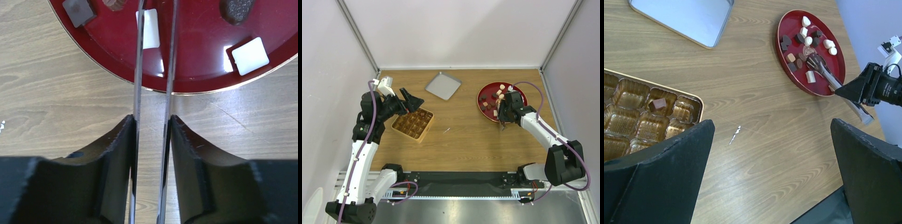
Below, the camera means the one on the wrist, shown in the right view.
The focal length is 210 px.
Q1. Operator question: is the box located at x=635, y=103 on the right of the gripper?
A1. no

Q2. fingertips to the box located at x=635, y=103, forward component along the gripper's axis only, in metres?
A2. 0.130 m

